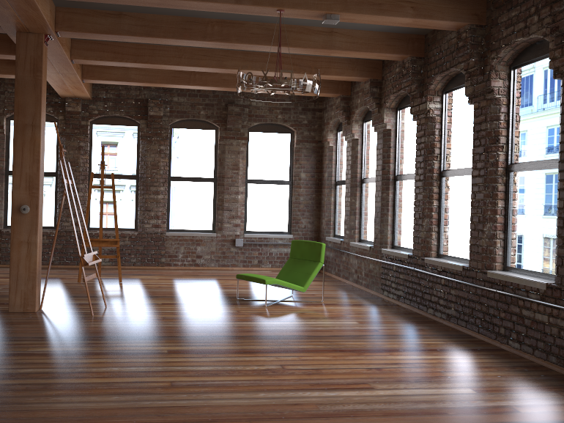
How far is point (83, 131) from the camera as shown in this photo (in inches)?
463

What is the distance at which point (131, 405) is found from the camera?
4.03 metres

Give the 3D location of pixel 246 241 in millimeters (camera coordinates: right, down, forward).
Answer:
(-685, 576, 12452)

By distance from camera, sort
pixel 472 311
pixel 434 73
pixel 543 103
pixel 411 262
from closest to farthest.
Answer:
pixel 543 103 → pixel 472 311 → pixel 434 73 → pixel 411 262

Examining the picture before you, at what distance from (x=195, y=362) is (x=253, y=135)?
7.94 meters

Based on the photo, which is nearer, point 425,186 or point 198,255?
point 425,186

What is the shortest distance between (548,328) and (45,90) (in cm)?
571

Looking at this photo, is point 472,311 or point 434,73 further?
point 434,73

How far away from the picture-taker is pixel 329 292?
9.56 metres

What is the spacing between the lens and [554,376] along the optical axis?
5.15m

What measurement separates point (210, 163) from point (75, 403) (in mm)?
8708

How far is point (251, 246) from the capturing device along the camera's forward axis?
40.9ft

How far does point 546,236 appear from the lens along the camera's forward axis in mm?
5831

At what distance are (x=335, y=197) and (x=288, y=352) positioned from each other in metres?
6.83

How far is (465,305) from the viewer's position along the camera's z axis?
22.6 ft

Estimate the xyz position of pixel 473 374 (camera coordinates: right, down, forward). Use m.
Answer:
(1.49, 1.27, 5.12)

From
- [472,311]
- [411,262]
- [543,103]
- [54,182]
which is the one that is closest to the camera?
[543,103]

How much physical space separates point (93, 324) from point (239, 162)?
6.30 m

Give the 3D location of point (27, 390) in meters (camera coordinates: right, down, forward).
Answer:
(-1.68, 1.18, 4.25)

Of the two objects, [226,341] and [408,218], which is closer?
[226,341]

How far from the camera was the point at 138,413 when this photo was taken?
3.88m

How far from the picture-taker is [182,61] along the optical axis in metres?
8.81

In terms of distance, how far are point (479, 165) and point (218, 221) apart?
6.60m
